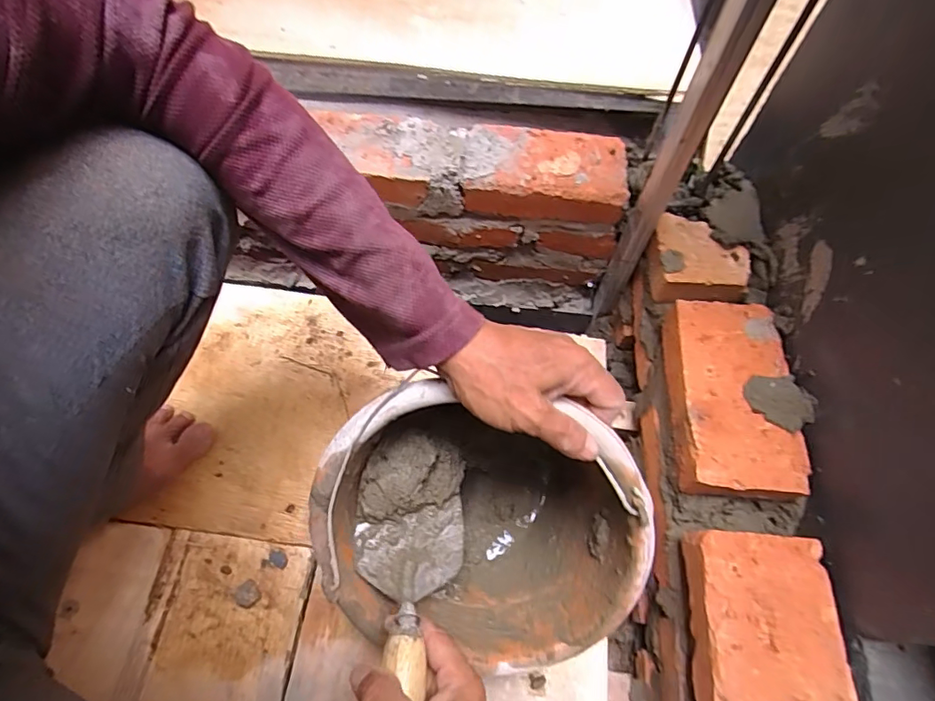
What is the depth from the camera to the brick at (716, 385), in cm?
48.6
